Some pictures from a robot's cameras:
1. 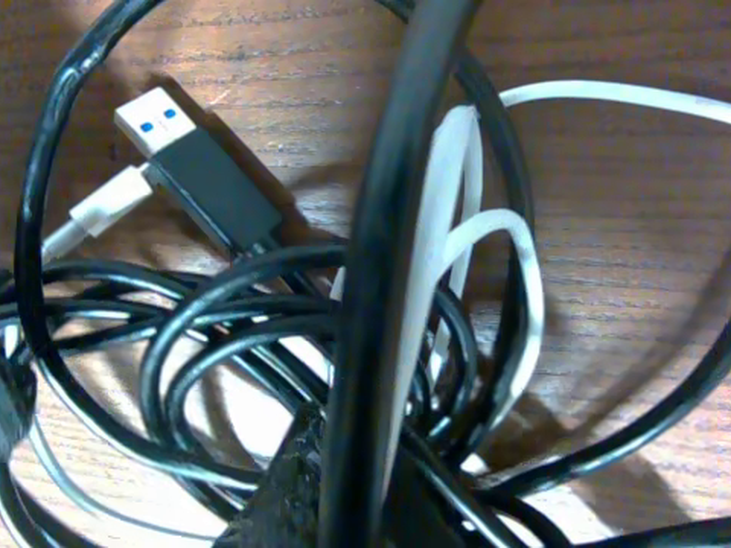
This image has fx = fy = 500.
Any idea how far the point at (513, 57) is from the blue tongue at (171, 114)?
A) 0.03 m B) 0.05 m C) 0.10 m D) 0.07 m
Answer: D) 0.07 m
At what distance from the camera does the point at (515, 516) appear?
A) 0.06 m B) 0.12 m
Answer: B) 0.12 m
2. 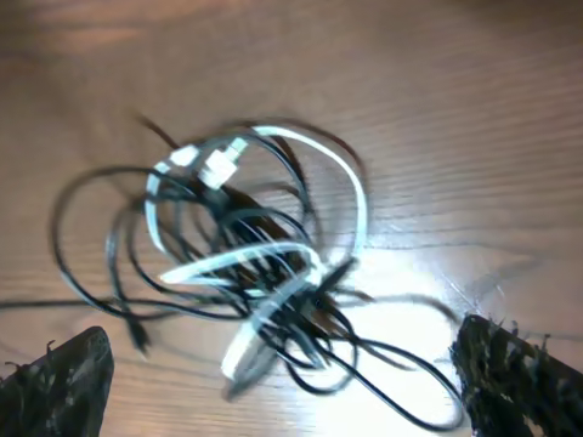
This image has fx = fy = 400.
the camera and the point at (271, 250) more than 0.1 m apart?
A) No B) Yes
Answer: B) Yes
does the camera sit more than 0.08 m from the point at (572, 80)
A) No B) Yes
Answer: B) Yes
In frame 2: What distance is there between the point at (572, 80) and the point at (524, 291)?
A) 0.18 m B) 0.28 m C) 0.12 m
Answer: C) 0.12 m
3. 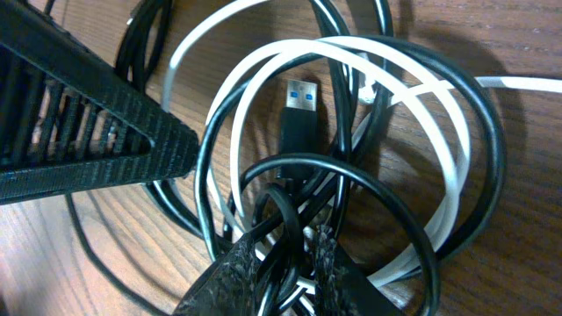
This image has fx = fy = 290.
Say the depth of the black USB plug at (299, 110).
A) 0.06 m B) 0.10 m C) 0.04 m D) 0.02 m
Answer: B) 0.10 m
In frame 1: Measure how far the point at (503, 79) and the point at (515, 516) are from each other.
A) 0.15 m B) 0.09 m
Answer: B) 0.09 m
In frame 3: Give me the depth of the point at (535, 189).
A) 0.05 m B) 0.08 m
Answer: B) 0.08 m
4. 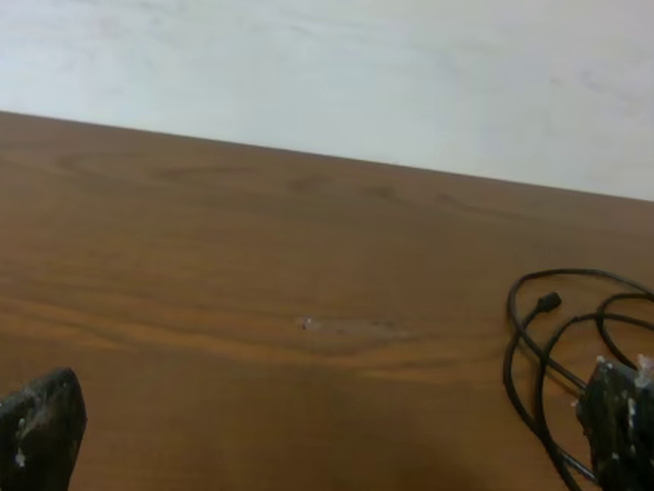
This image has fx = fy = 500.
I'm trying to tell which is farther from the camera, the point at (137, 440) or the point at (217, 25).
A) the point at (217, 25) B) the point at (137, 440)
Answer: A) the point at (217, 25)
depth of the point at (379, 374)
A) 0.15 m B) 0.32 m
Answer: B) 0.32 m
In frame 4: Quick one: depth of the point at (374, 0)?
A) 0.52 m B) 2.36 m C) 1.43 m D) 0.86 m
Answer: A) 0.52 m
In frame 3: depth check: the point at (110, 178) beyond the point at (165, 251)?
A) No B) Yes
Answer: A) No
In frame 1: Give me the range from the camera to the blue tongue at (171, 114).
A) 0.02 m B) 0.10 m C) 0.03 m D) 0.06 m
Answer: B) 0.10 m
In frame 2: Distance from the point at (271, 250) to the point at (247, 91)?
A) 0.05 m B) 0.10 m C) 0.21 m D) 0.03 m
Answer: B) 0.10 m
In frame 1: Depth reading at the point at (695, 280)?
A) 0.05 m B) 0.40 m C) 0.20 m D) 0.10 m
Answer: D) 0.10 m
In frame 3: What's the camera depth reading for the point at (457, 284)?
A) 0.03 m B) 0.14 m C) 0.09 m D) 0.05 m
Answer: C) 0.09 m
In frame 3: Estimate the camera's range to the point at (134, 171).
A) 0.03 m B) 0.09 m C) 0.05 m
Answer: B) 0.09 m
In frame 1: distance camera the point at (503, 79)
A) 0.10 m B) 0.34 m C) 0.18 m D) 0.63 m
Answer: A) 0.10 m
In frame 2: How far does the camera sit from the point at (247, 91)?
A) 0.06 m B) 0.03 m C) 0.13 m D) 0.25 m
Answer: D) 0.25 m
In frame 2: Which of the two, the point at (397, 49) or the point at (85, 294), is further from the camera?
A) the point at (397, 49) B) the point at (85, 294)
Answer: B) the point at (85, 294)
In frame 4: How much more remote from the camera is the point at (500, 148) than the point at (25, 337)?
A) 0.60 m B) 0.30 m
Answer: B) 0.30 m
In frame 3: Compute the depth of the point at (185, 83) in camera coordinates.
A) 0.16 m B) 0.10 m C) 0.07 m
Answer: A) 0.16 m
